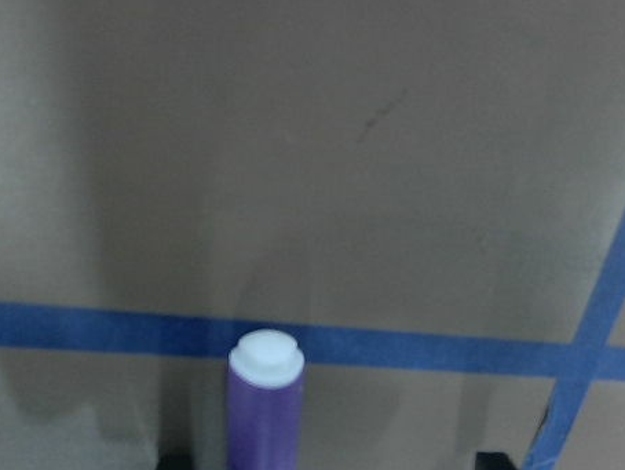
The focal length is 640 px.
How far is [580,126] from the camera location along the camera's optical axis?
14.5 cm

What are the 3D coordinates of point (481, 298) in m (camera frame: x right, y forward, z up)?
(0.041, 0.159, -0.016)

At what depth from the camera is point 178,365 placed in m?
0.146

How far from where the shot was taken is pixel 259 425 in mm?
140

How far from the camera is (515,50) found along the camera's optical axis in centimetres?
13.3

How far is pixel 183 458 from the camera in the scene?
0.496ft

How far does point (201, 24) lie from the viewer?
0.116 m

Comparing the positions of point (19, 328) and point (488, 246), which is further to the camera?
point (488, 246)

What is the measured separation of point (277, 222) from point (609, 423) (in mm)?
121

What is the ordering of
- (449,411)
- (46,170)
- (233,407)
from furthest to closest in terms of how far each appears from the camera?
(449,411) → (233,407) → (46,170)

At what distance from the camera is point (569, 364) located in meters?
0.175

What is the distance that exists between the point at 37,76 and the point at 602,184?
0.124m

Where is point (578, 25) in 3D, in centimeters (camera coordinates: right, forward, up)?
(5.4, 13.5, 4.3)

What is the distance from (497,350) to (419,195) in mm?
52

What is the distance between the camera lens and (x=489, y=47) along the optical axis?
132 mm

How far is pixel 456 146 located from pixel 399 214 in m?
0.019

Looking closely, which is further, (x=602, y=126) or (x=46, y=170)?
(x=602, y=126)

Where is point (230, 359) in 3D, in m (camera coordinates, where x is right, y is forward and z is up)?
(-0.018, 0.140, -0.027)

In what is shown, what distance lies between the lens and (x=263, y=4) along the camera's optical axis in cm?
11.7

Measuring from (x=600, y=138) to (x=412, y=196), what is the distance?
4.5cm

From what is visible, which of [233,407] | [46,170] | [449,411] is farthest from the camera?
[449,411]

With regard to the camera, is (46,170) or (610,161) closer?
(46,170)

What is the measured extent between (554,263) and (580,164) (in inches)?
1.00
